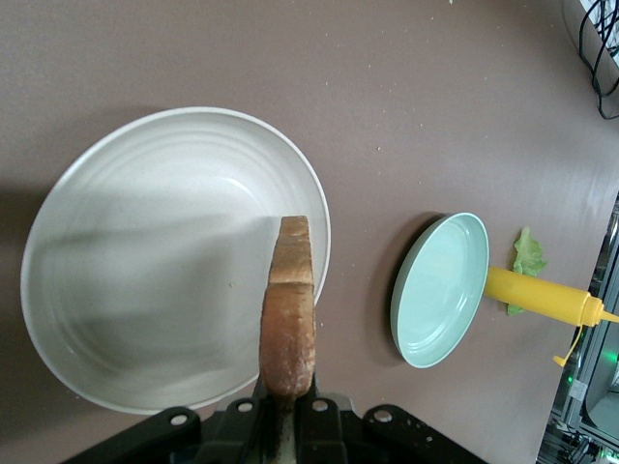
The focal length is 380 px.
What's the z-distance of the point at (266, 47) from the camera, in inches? 10.4 inches.
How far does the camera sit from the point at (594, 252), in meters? 1.119 meters.
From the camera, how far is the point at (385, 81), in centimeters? 35.2 centimeters.
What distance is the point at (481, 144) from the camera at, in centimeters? 50.2 centimeters.
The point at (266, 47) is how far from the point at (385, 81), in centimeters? 13.4 centimeters.
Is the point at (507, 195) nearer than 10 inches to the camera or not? No.
